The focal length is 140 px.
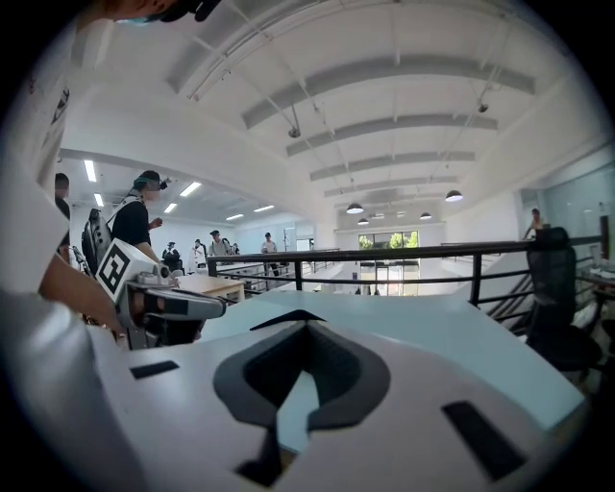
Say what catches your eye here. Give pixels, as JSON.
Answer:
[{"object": "people", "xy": [217, 244]}]

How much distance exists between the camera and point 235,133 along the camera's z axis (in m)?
2.30

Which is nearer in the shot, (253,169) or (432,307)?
(432,307)

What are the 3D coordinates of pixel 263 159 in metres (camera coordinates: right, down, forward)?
(-1.099, -2.166, 3.108)

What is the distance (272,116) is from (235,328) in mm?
3360

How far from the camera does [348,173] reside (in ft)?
14.99

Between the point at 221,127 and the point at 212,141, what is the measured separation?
0.42 metres

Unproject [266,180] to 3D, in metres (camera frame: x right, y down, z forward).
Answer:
(-1.028, -1.674, 3.241)

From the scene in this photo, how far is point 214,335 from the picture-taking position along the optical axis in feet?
1.43

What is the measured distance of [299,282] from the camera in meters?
1.26

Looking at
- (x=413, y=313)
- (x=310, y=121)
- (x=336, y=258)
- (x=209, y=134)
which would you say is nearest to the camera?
(x=413, y=313)

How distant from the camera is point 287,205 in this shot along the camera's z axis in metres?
4.00

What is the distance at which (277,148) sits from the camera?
11.073 feet

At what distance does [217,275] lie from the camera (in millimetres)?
1864

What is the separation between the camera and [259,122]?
2223 mm

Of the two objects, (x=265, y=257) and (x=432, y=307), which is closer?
(x=432, y=307)

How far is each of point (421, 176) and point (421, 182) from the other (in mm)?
236

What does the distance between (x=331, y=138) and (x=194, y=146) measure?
9.702 ft
